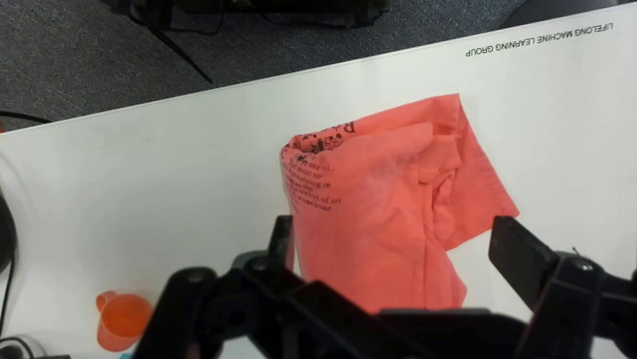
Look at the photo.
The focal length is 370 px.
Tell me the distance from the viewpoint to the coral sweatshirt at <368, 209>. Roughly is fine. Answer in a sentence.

Seen from the camera, the coral sweatshirt at <368, 209> lies at a depth of 38 cm.

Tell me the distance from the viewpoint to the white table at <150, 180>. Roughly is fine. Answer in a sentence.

Seen from the camera, the white table at <150, 180> lies at a depth of 42 cm.

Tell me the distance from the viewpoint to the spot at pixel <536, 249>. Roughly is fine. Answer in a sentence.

Seen from the camera, the spot at pixel <536, 249> lies at a depth of 13 cm.

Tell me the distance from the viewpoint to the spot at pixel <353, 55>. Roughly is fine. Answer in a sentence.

Seen from the camera, the spot at pixel <353, 55> lies at a depth of 109 cm.

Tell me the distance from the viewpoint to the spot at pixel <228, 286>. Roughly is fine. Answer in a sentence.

Seen from the camera, the spot at pixel <228, 286> lies at a depth of 11 cm.

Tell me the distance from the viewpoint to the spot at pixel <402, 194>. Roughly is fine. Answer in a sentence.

Seen from the camera, the spot at pixel <402, 194> lies at a depth of 40 cm.

